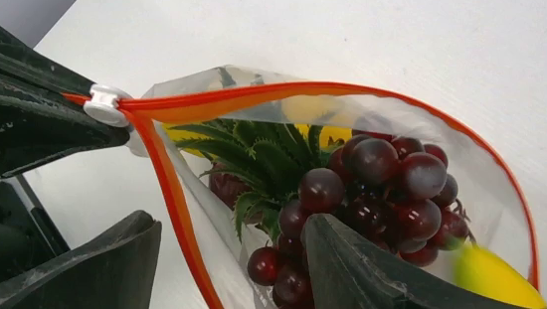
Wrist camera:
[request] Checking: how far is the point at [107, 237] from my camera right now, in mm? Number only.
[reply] 107
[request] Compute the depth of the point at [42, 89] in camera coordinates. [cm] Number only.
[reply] 14.7
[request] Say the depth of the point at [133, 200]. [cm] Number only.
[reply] 43.1
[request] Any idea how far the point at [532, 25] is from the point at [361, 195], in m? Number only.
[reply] 0.279
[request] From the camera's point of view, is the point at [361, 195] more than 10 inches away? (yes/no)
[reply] No.
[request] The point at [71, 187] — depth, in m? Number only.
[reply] 0.464
